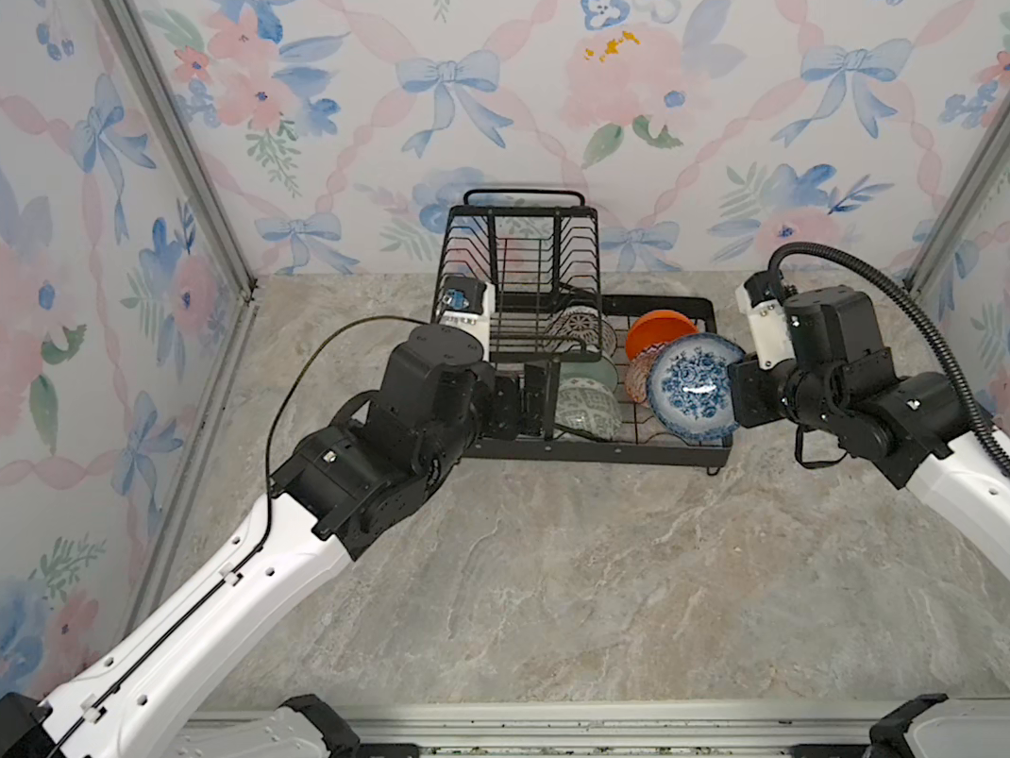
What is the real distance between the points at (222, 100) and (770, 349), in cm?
82.6
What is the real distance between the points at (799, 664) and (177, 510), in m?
0.84
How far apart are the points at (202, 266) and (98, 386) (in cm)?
31.8
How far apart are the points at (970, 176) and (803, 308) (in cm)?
70.7
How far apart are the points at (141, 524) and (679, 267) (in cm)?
92.5
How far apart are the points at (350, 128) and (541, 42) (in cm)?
30.9
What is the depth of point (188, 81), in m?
0.98
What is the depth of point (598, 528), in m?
0.94
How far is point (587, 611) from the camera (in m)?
0.87
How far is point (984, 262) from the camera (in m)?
1.10
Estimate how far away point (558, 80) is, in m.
0.99
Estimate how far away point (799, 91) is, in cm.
100.1
